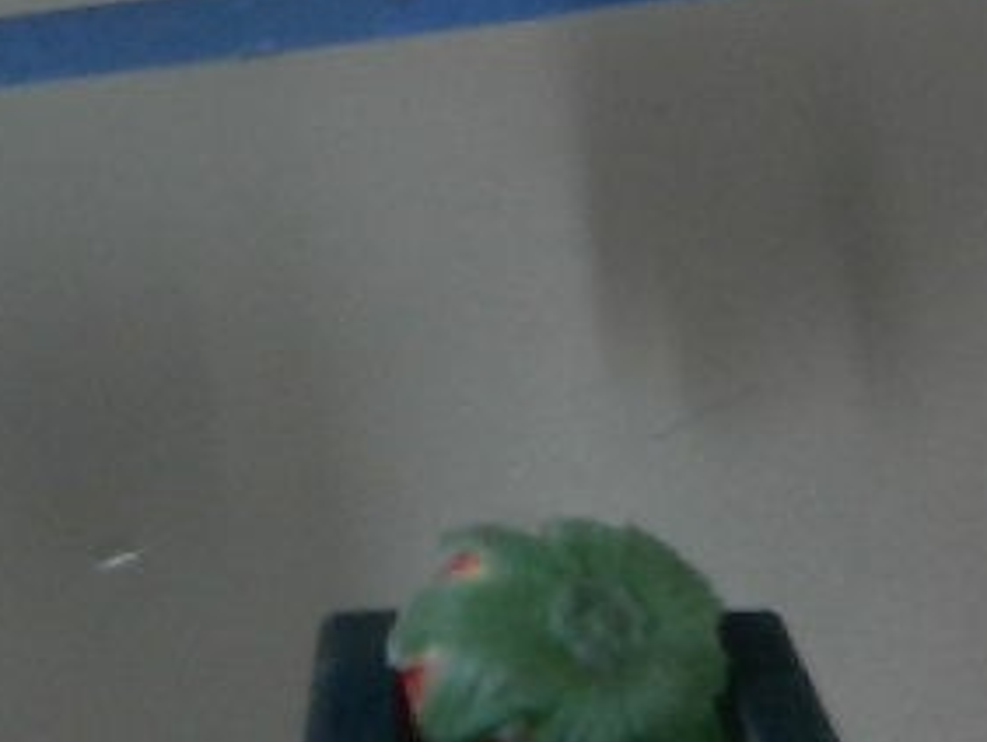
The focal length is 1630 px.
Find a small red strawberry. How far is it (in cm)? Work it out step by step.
Position in the image: (558, 659)
Edges: (411, 732), (720, 694)
Apparent span = sqrt((720 - 411)^2 + (732 - 694)^2) = 311 px
Real span: about 2.7 cm
Depth = focal length * real span / apparent span = 1630 * 2.7 / 311 = 14.2 cm
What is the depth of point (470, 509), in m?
0.219
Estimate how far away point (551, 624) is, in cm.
14.3
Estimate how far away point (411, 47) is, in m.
0.217
